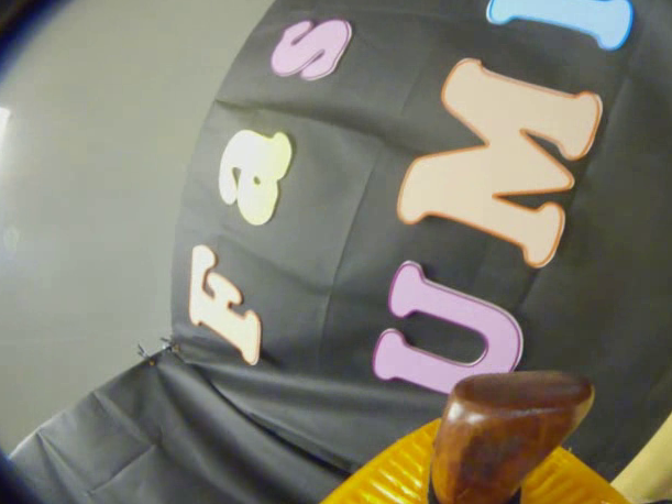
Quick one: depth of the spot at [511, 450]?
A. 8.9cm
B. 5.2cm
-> B. 5.2cm
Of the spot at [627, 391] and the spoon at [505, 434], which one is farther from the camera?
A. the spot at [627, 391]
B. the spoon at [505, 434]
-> A. the spot at [627, 391]
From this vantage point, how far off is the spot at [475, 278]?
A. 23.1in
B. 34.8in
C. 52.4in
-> A. 23.1in
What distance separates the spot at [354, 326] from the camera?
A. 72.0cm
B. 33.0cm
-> A. 72.0cm
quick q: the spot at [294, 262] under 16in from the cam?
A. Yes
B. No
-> B. No
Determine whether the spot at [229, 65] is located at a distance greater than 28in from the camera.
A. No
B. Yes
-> B. Yes
